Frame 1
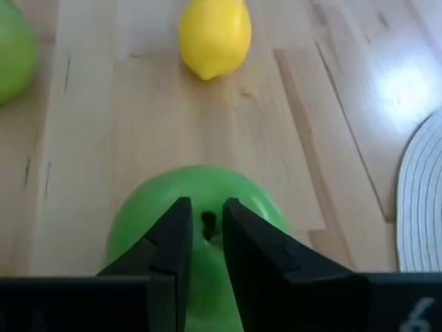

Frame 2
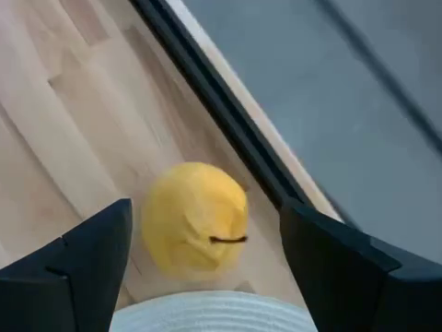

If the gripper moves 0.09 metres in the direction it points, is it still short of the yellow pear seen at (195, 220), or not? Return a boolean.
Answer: False
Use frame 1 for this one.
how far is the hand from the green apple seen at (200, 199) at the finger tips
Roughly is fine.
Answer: 0.01 metres
